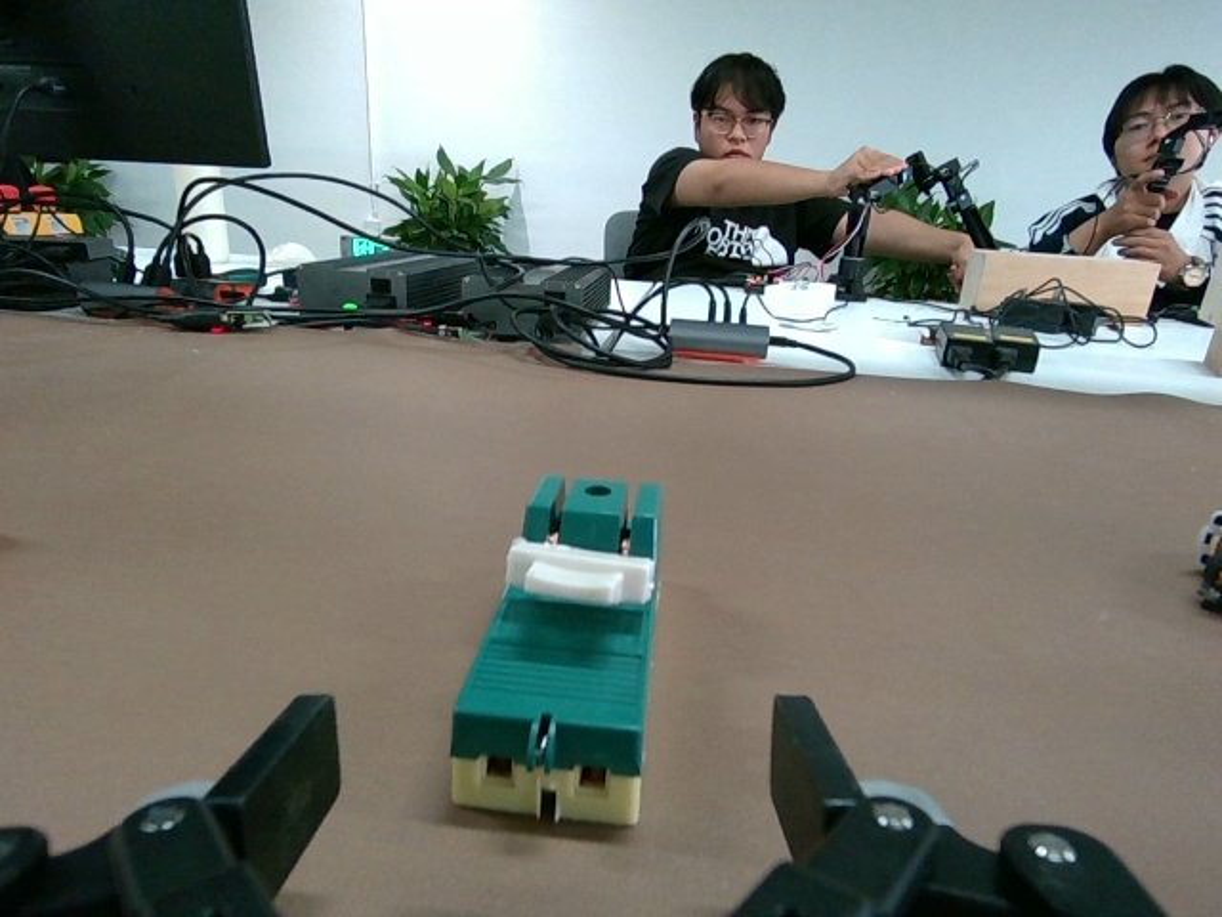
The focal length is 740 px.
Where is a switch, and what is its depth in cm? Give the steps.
Location: (566, 660)
Edge pixels: (481, 642), (652, 657)
Span in the image = √((652 − 481)² + (657 − 642)²) = 172 px
True span ≈ 4.3 cm
Distance from the camera = focal length × true span ÷ span in the image = 740 × 4.3 ÷ 172 = 18.5 cm
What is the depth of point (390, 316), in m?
0.683
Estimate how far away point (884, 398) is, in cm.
57.3
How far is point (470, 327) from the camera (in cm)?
70.1
